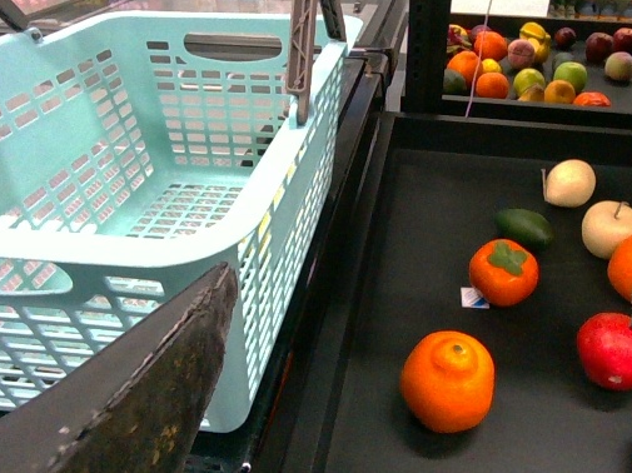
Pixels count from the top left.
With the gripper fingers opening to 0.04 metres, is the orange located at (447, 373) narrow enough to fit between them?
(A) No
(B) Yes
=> (A)
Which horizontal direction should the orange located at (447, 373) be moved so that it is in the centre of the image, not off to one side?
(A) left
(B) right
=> (A)
